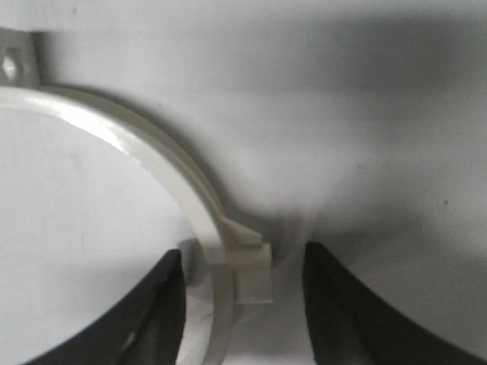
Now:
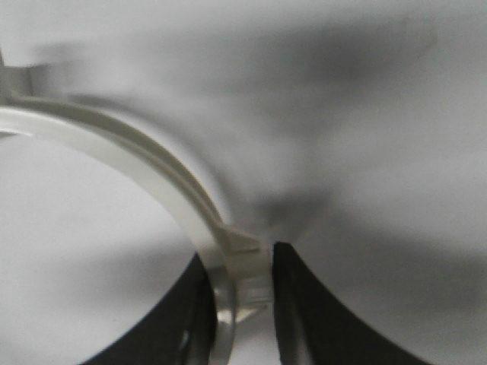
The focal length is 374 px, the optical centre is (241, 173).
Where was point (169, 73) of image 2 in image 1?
out of view
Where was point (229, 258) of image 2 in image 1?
moved
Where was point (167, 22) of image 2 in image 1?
out of view
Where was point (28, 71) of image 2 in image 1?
out of view
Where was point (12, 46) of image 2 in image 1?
out of view
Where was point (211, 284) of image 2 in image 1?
on the gripper
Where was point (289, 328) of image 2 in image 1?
on the gripper
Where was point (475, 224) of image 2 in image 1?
out of view
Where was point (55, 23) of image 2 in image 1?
out of view
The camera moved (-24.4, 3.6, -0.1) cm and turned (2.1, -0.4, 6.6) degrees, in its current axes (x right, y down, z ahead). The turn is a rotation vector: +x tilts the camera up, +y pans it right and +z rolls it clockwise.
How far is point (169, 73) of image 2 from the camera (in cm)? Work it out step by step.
In image 1: out of view, so can't triangulate
Depth: about 12.5 cm
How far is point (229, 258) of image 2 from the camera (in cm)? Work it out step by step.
In image 1: it moved, so can't triangulate
Depth: about 10.4 cm
